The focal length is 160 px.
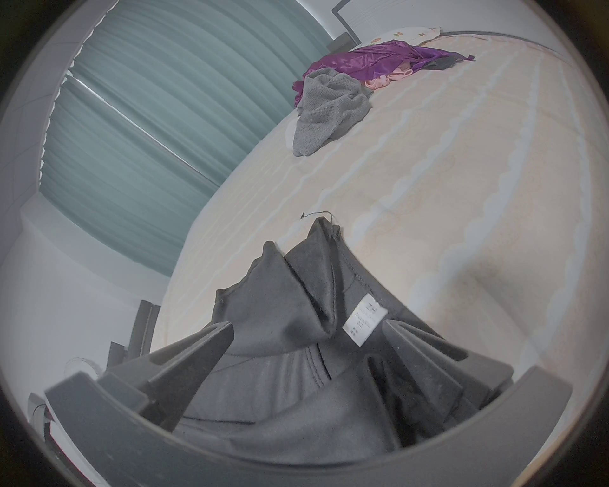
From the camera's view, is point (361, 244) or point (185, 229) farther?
point (185, 229)

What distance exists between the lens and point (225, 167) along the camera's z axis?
134.5 cm

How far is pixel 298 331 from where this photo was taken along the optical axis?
0.124m

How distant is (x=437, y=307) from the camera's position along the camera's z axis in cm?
8.0

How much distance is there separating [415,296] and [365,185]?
123 millimetres

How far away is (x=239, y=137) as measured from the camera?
1208mm

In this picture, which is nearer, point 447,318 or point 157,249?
point 447,318

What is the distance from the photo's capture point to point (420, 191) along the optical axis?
4.76 inches

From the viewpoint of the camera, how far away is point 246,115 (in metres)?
1.107

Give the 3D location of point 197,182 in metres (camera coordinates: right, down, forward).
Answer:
(-1.019, -0.589, 1.346)

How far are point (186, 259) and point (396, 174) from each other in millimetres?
825

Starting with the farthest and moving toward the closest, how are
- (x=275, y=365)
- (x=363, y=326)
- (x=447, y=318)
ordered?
(x=275, y=365) > (x=363, y=326) > (x=447, y=318)

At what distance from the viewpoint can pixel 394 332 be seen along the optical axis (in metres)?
0.077

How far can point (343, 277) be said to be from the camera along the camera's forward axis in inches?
5.13

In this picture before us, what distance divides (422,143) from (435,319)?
174 mm

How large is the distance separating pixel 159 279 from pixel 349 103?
2.766 metres

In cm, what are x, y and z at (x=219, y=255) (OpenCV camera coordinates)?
(-20.0, 2.6, 36.0)

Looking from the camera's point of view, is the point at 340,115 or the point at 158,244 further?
the point at 158,244

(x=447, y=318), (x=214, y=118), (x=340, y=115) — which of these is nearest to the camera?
(x=447, y=318)

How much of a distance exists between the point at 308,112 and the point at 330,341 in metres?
0.359

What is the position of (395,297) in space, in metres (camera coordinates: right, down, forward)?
(0.062, 0.036, 0.100)

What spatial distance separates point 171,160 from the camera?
1.130 m

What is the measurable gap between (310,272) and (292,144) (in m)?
0.328
